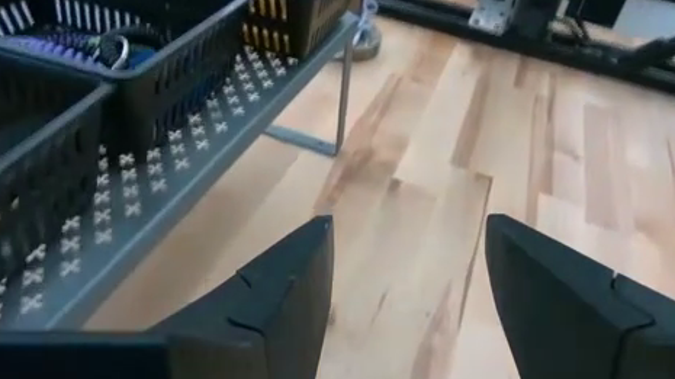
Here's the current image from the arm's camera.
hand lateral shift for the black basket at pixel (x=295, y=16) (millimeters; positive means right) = -54
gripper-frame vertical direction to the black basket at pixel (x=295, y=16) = up
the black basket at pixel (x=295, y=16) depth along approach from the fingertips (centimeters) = 18
